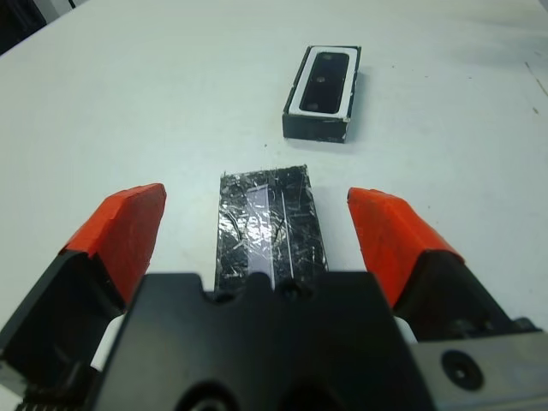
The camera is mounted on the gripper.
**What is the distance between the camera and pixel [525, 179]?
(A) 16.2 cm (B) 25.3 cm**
A

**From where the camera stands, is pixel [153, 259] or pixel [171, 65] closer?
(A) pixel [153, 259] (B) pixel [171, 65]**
A

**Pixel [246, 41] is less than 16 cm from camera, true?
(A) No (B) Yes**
A

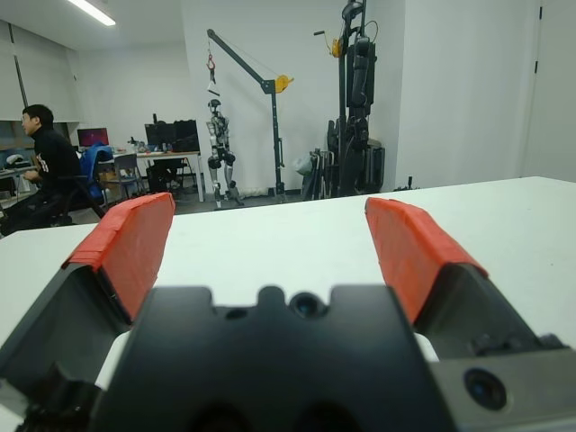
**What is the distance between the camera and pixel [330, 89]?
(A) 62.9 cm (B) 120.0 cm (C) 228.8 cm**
C

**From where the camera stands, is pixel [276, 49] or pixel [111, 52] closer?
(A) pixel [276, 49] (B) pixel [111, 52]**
A

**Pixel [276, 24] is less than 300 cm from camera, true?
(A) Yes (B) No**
A

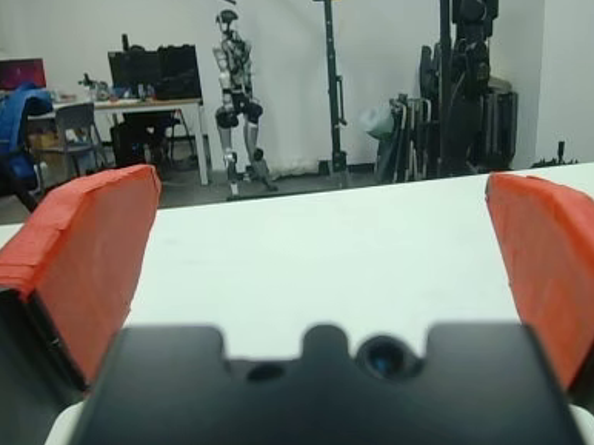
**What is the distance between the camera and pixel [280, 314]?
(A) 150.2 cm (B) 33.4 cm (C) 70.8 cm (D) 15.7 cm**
B

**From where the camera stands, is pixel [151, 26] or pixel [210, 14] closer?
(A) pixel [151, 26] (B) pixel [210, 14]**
B

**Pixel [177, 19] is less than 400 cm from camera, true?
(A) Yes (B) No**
A

